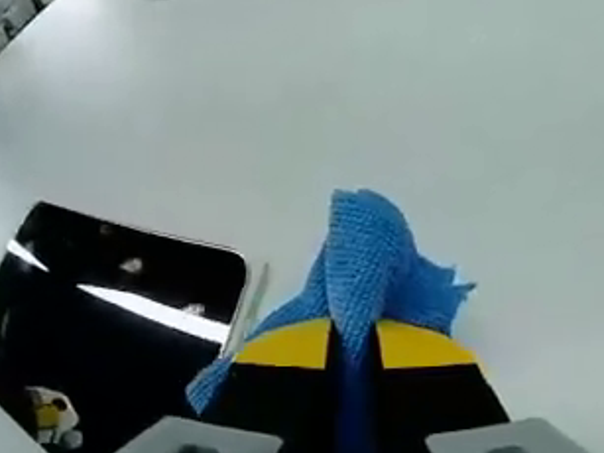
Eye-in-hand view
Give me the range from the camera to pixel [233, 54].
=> 34.1 cm
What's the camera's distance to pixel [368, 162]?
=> 23.3 cm
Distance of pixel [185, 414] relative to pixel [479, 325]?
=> 13.8 cm
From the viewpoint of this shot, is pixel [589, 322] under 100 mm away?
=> no
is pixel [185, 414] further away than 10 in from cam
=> no
